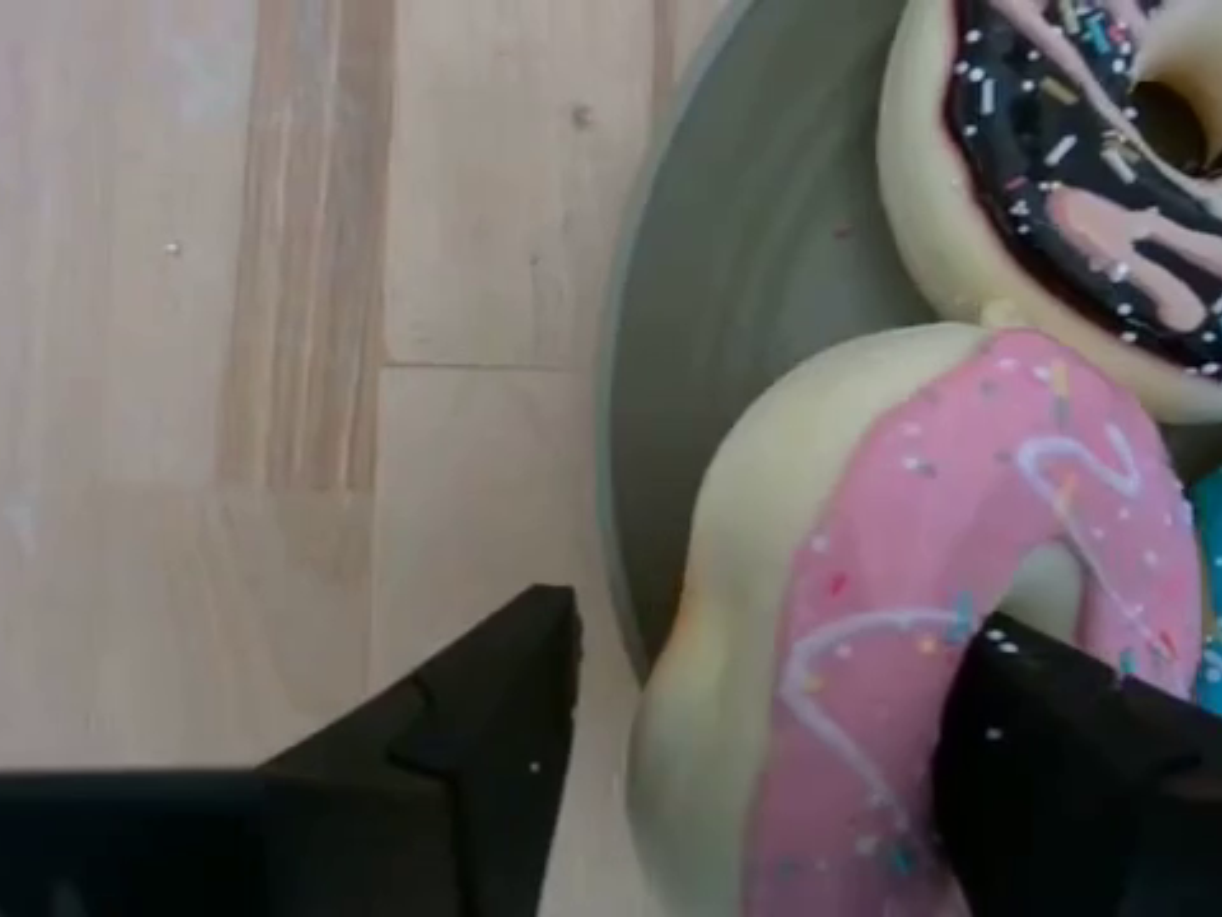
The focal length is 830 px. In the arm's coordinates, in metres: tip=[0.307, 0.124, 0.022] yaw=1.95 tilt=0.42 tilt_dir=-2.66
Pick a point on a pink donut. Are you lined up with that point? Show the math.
Pink donut: pixel (933, 635)
Going straight down, the gripper lands at: (736, 603)
Error right in the picture ≈ 0.015 m
Error up in the picture ≈ 0.000 m
Picture right, in the arm's axes = (cos(yaw), sin(yaw)) = (cos(1.95), sin(1.95)) = (-0.370, 0.929)
Picture up, in the arm's axes = (-sin(yaw), cos(yaw)) = (-0.929, -0.370)
Move = error right · picture right + error up · picture up = 0.015 · (-0.370, 0.929) + 0.000 · (-0.929, -0.370) = (-0.006, 0.014) m
Goal = tip + move = (0.307, 0.124) + (-0.006, 0.014) = (0.301, 0.138) m
Length of the move = √((-0.006)² + 0.014²) = 0.015 m
Lined up (within 0.02 m)? 0.015 < 0.02, so yes
